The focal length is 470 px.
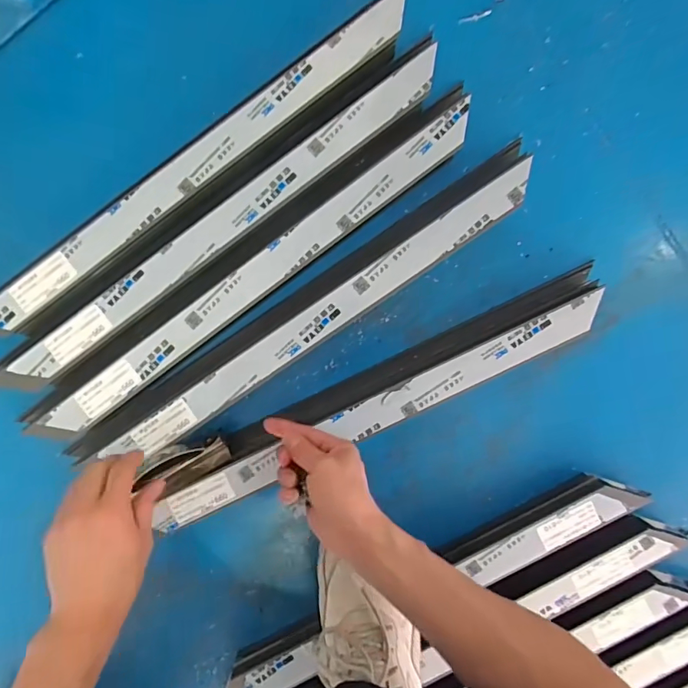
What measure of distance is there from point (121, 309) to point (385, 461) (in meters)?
0.339

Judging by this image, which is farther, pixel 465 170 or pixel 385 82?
pixel 465 170

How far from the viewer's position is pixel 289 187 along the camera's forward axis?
0.507 meters

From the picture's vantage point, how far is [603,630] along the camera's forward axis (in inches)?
21.88

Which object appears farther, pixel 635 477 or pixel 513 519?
pixel 635 477

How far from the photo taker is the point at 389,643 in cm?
46.2

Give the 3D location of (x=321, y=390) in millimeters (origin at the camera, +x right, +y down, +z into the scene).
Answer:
(-27, 56, 570)

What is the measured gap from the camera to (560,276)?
1.839 ft

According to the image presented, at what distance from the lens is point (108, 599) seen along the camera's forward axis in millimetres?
375

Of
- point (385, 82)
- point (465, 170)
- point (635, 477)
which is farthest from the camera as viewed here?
point (635, 477)

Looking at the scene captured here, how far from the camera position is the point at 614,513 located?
0.538 meters

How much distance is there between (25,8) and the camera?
52.0 cm

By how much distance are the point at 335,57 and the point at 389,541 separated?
1.589 ft

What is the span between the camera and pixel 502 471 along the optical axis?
0.588 metres

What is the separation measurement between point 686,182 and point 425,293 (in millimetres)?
341

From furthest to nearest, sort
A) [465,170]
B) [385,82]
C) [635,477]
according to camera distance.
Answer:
[635,477] → [465,170] → [385,82]

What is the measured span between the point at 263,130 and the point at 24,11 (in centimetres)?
29.8

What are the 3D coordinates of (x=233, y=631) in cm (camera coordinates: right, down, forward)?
(-13.5, 35.0, 57.7)

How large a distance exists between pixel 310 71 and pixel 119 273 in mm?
296

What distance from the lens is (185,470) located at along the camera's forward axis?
0.525 meters

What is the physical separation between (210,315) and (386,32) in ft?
1.157

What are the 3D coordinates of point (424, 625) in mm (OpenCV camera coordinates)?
(67, 235, 397)

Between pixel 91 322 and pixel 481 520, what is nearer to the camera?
pixel 91 322
